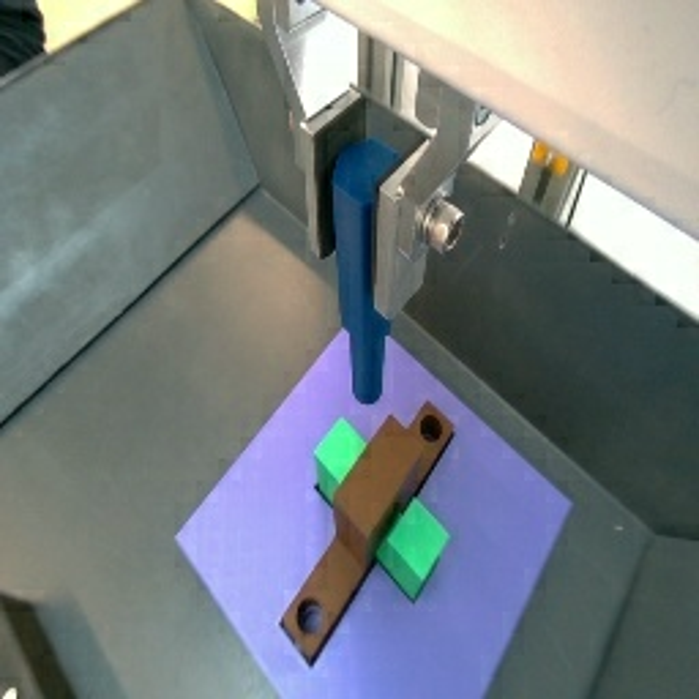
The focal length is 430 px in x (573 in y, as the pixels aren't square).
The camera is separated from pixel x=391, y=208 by 4.3 inches.
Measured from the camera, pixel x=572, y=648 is 13.8 inches away.
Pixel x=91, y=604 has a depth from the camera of 14.6 inches.
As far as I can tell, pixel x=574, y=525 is 15.4 inches from the camera.
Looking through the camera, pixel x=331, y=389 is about 15.5 inches away.
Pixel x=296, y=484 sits 14.1 inches from the camera.
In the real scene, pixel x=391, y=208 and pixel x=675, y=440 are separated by 14.0 inches, point to point.
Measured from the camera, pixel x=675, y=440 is 13.5 inches away.
